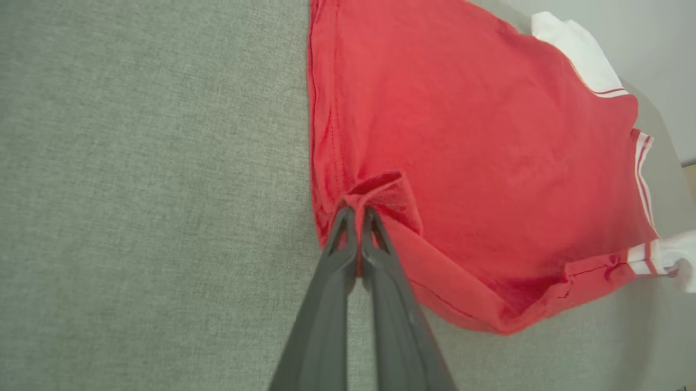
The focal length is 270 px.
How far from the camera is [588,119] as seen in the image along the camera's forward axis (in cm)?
29.2

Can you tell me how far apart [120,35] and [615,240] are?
1.481 feet

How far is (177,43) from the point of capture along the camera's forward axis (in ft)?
0.479

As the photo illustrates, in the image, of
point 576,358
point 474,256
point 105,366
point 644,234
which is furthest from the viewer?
point 644,234

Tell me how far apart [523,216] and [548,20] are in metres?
0.258

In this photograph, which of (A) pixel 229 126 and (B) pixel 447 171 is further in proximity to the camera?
(B) pixel 447 171

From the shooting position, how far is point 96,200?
12.0 centimetres

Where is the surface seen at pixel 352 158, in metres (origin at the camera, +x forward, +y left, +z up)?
(0.162, -0.002, 0.029)

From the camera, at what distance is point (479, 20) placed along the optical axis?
25.6cm

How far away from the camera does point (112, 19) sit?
0.137 m

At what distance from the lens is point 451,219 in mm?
194

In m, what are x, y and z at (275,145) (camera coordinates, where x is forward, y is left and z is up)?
(0.153, 0.043, 0.036)

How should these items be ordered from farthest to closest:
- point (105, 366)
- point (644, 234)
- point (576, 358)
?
point (644, 234)
point (576, 358)
point (105, 366)

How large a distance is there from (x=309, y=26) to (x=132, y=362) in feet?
0.723

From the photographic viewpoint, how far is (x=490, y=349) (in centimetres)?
18.8

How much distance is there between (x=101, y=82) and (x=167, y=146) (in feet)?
0.155

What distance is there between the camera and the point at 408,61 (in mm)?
202

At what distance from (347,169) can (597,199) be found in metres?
0.282

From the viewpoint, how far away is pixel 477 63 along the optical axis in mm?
241

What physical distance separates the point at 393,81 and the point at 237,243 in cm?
15.4

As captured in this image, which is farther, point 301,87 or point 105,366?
point 301,87

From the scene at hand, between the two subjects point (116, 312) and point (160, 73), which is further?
point (160, 73)

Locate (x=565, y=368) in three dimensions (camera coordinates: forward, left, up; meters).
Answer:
(0.213, -0.182, -0.138)
